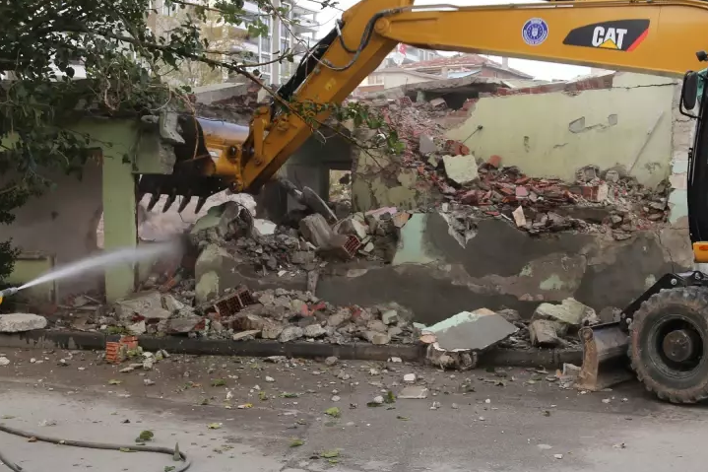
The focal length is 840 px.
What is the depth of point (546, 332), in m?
8.484
